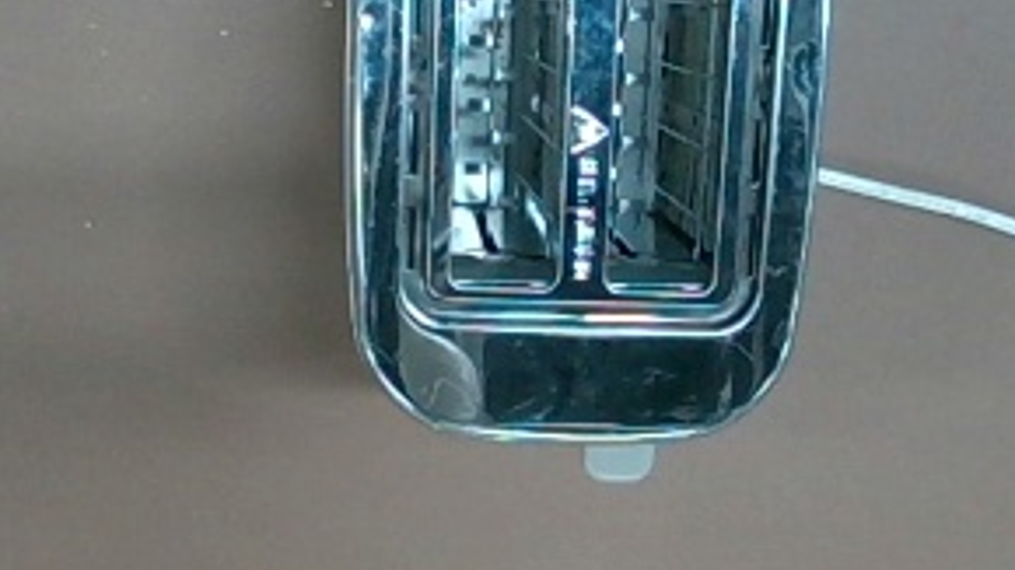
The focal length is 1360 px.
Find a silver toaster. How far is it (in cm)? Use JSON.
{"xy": [593, 148], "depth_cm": 44.3}
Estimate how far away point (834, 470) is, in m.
0.65
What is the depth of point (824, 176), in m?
0.62
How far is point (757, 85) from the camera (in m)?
0.45
